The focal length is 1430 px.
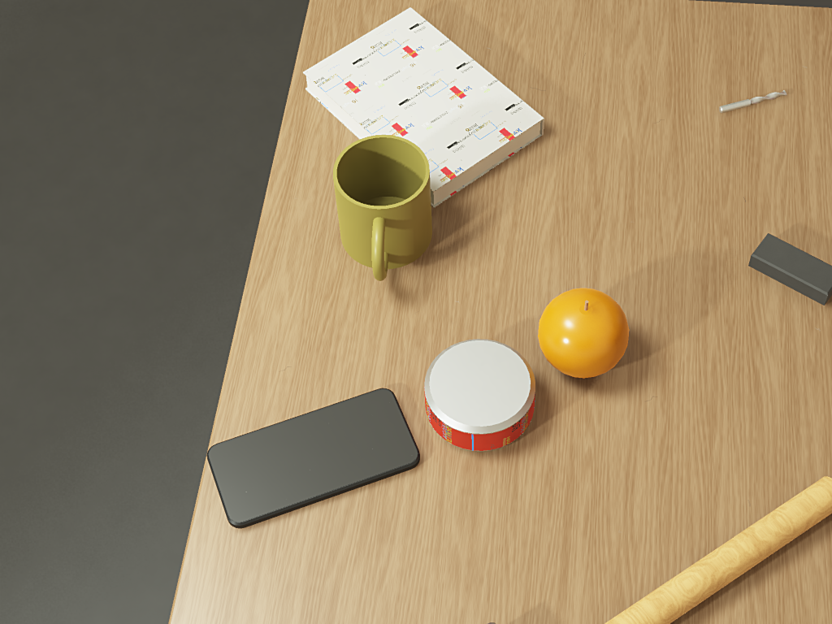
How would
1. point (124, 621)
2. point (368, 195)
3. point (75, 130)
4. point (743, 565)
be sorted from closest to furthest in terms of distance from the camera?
point (743, 565) < point (368, 195) < point (124, 621) < point (75, 130)

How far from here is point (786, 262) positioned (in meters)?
1.166

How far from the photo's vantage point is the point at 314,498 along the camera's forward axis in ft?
3.512

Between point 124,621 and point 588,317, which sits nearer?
point 588,317

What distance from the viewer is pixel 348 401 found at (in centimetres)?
111.6

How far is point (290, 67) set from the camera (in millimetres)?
2364

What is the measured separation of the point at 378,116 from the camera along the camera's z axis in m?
1.265

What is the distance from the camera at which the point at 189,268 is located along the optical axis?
2.137 meters

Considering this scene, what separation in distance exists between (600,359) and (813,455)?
0.176 metres

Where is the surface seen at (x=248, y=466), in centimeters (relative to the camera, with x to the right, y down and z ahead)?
(-12.7, 11.7, 108.7)

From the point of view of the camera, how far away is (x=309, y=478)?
42.49 inches

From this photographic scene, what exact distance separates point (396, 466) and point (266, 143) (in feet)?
4.167

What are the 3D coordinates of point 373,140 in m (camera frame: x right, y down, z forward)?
(-0.035, -0.141, 1.176)

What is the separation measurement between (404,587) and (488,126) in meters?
0.429

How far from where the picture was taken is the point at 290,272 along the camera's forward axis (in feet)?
3.934

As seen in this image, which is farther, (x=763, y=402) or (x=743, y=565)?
(x=763, y=402)

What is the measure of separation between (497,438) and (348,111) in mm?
354

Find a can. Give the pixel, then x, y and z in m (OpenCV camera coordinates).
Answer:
[479,395], at (0.048, 0.063, 1.084)
